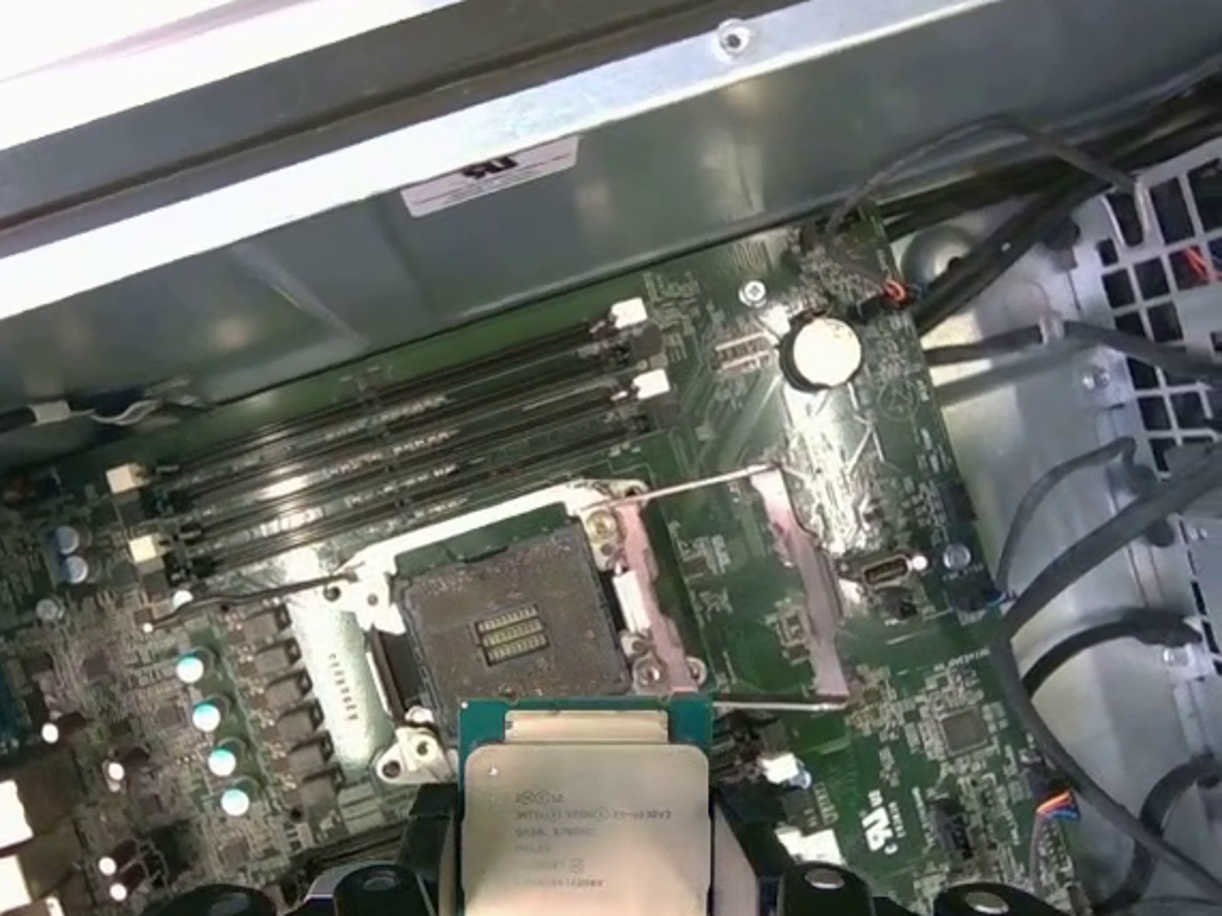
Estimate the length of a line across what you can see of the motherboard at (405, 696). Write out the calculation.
Physical size ≈ 28.2 cm
Edges: (76, 781), (978, 550)
Apparent size = √((978 - 76)² + (781 - 550)²) = 931 px
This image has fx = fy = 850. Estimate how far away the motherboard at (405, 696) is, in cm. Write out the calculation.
Distance = focal length × physical size / apparent size = 850 × 28.2 / 931 = 25.7 cm
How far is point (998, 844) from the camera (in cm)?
25.9
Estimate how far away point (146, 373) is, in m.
0.207
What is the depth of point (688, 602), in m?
0.256
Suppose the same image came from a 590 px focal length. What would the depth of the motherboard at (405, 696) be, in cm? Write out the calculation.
Distance = focal length × physical size / apparent size = 590 × 28.2 / 931 = 17.9 cm
